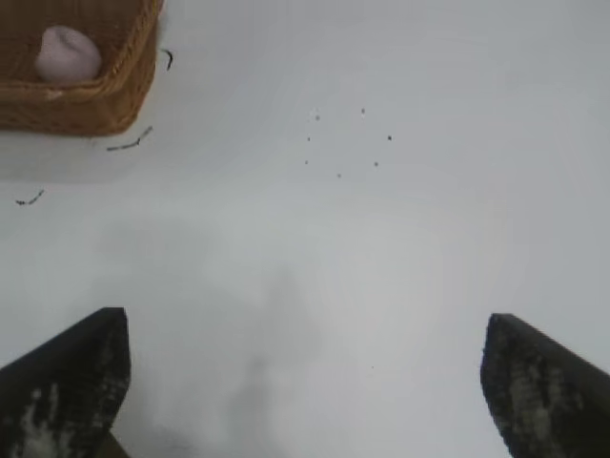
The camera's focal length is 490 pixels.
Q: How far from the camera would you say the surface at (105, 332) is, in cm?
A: 10.6 centimetres
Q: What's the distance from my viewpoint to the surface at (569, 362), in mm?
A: 96 millimetres
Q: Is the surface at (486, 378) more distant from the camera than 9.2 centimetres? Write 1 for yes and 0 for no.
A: 1
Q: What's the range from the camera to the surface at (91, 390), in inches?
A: 4.0 inches
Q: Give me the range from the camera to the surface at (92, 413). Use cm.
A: 10.3 centimetres
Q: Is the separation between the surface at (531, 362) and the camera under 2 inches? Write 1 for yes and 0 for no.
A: 0
